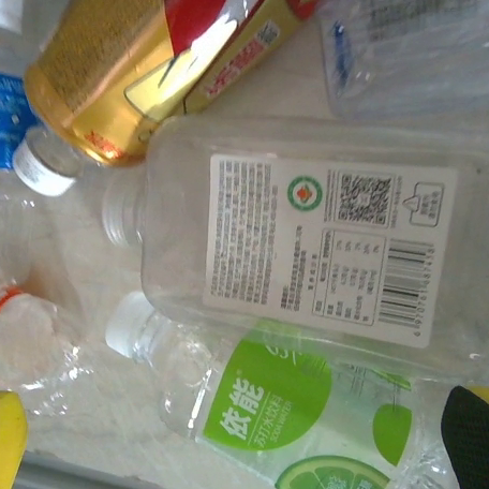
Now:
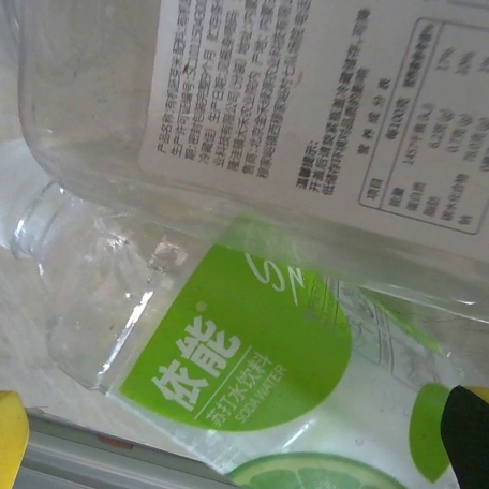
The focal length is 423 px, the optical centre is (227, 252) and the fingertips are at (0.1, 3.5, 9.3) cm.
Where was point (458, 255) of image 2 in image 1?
[366, 337]
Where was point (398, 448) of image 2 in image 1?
[369, 445]
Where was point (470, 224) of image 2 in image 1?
[368, 320]
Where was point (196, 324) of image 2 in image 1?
[237, 383]
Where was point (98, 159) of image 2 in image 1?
[181, 300]
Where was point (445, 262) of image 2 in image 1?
[363, 341]
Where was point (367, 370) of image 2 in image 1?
[342, 397]
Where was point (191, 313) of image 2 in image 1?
[234, 376]
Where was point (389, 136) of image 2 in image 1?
[321, 280]
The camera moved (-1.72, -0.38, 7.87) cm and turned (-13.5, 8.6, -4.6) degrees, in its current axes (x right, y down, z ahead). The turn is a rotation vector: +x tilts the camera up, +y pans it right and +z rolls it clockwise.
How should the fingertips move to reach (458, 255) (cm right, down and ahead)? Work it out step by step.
Match in image 1: (366, 337)
Lens distortion: small
With the camera's turn undone = (366, 337) rotated by (13.5, -8.6, 4.6) degrees = (293, 243)
Shift in x = 293 - 458 = -165 px
Pixels from centre = 293 - 227 = 66 px
Depth = (focal length * move right - pixels from centre * move ahead) / shift = (423 * (-1.72) - 66 * 7.87) / (-165) = (-727.56 - 519.42) / (-165) = -1246.98 / (-165) = 7.6 cm
Right of the camera = (x - centre x) * depth / focal length = (458 - 227) * 7.6 / 423 = 4.2 cm
Down from the camera = (y - centre y) * depth / focal length = (255 - 252) * 7.6 / 423 = 0.1 cm
From the fingertips = (right, down, depth) - fingertips = (4.2, 0.1, 7.6) - (0.1, 3.5, 9.3) = (4.1, -3.4, -1.7) cm
Is that point where the fingertips would close? no
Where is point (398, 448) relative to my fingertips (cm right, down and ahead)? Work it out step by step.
Match in image 1: (369, 445)
Lens distortion: small
With the camera's turn undone = (369, 445) rotated by (13.5, -8.6, 4.6) degrees = (283, 337)
Shift in x = 283 - 398 = -115 px
Pixels from centre = 283 - 227 = 56 px
Depth = (focal length * move right - pixels from centre * move ahead) / shift = (423 * (-1.72) - 56 * 7.87) / (-115) = (-727.56 - 440.72) / (-115) = -1168.28 / (-115) = 10.2 cm
Right of the camera = (x - centre x) * depth / focal length = (398 - 227) * 10.2 / 423 = 4.1 cm
Down from the camera = (y - centre y) * depth / focal length = (448 - 252) * 10.2 / 423 = 4.7 cm
From the fingertips = (right, down, depth) - fingertips = (4.1, 4.7, 10.2) - (0.1, 3.5, 9.3) = (4.0, 1.2, 0.9) cm
Is that point where the fingertips would close? maybe
